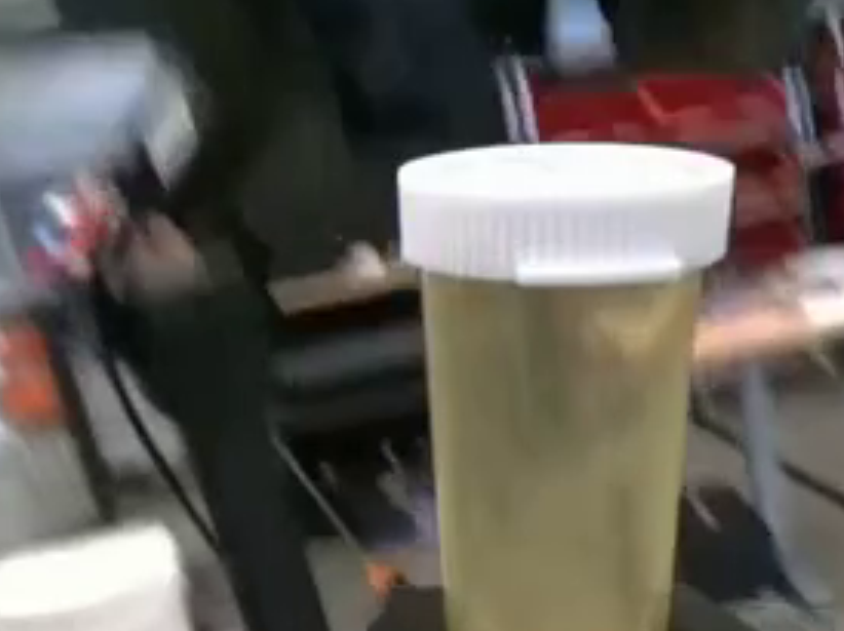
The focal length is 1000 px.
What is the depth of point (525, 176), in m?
0.078
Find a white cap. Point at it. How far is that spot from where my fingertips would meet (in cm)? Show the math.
Where the fingertips would meet: at (541, 625), depth ≈ 10.9 cm
White cap: at (580, 213), depth ≈ 7.2 cm
Ahead = object depth − fingertip depth = 7.2 − 10.9 = -3.7 cm
Right of the fingertips ≈ -0.1 cm
Down from the fingertips ≈ -3.6 cm
Distance = √(ahead² + right² + down²) = √((-3.7)² + (-0.1)² + (-3.6)²) = 5.2 cm
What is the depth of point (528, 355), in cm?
7.7
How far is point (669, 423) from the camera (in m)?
0.084
